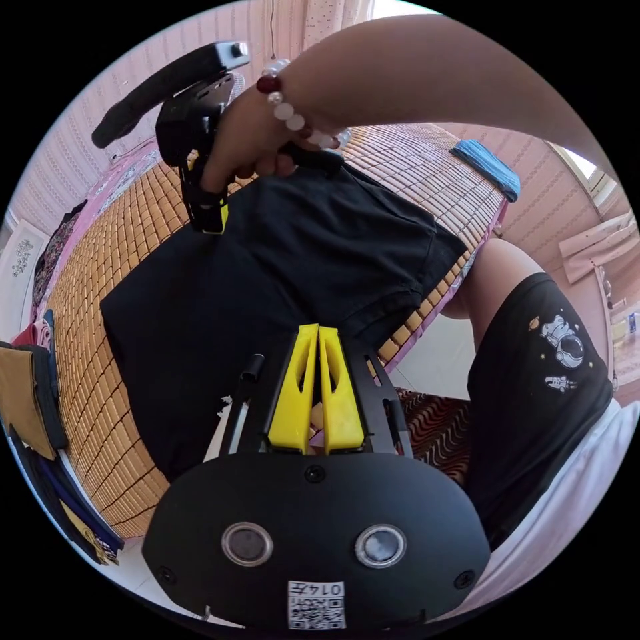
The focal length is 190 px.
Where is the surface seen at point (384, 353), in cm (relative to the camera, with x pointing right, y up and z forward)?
(6.9, -3.0, 20.4)

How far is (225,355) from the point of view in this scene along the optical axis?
19.1 cm

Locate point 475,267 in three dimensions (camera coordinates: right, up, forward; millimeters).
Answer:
(299, 118, 286)

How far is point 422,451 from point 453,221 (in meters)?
0.45

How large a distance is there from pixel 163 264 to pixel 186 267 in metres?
0.06

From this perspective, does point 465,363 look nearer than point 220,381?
No

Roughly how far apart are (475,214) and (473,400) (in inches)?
15.04

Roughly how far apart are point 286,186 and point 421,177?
0.30 meters

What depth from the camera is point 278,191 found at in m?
0.26

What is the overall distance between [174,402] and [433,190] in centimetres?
57.2

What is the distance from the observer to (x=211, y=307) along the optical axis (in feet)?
0.67

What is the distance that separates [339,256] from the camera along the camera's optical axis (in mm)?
226

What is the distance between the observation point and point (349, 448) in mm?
60

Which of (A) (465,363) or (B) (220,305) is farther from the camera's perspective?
(A) (465,363)

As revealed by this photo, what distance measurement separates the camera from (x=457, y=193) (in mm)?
303

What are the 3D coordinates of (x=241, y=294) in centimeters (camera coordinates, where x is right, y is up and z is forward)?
(-9.8, 3.9, 21.0)

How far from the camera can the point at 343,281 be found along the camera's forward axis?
0.714 ft

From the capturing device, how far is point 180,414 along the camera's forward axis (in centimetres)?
16.9

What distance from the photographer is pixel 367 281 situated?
217mm

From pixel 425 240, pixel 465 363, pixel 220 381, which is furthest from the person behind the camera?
pixel 465 363

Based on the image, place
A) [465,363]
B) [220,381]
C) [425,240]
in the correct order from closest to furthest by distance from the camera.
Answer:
[220,381], [425,240], [465,363]

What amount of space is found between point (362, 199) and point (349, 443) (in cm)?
32.2

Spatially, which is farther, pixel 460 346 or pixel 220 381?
pixel 460 346
